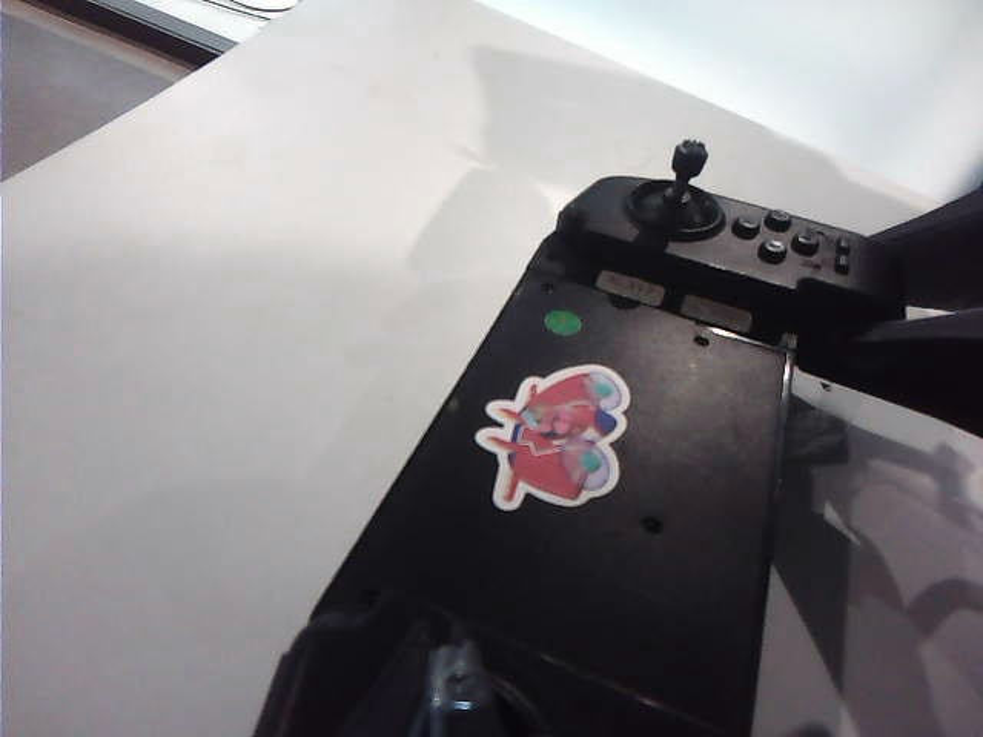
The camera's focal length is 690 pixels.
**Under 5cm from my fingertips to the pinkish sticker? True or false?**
false

